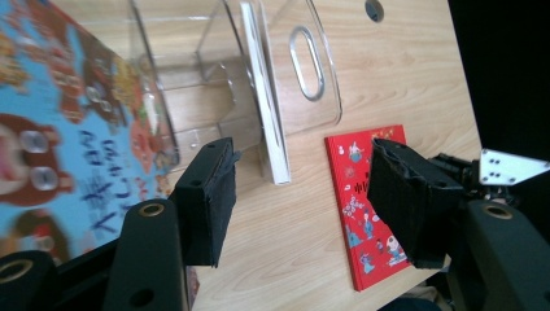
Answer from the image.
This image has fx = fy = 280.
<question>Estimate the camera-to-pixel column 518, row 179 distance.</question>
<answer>Maybe 37.4 cm.</answer>
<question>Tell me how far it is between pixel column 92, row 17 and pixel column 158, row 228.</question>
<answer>Approximately 35.5 cm.</answer>
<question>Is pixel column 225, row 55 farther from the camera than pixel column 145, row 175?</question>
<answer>Yep</answer>
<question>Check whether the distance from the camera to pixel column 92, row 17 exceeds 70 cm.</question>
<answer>Nope</answer>
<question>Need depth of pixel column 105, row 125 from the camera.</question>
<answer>Maybe 21.3 cm.</answer>
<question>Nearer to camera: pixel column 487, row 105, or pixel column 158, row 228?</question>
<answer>Pixel column 158, row 228 is in front.</answer>
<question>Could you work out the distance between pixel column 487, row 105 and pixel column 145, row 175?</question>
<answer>roughly 136.7 cm</answer>
